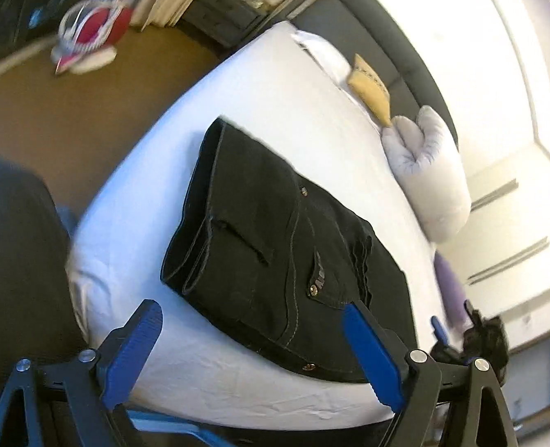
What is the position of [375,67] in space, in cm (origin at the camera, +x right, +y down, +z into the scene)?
(81.2, -122.6, 163.2)

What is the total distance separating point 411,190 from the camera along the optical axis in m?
1.23

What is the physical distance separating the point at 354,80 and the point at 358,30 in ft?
1.73

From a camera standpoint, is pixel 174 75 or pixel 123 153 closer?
pixel 123 153

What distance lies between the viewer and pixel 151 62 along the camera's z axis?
3.824 ft

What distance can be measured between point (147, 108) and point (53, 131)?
0.49 m

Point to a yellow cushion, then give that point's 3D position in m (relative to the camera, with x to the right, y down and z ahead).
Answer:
[370, 89], at (0.645, -0.879, 1.431)

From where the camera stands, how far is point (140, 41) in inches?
45.69

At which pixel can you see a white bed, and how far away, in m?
(260, 93), 0.552 m

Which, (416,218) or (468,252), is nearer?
(416,218)

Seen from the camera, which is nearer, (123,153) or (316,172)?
(316,172)

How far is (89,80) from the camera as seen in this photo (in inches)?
33.13

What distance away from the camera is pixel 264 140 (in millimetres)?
461

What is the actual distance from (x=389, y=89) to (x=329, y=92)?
3.367 ft

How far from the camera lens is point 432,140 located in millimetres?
1183

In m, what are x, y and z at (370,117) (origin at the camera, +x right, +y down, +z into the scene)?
(0.670, -0.730, 1.577)

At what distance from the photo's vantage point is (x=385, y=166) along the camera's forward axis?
1300 millimetres

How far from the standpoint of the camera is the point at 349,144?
0.93 m

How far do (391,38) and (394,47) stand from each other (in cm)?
8.0
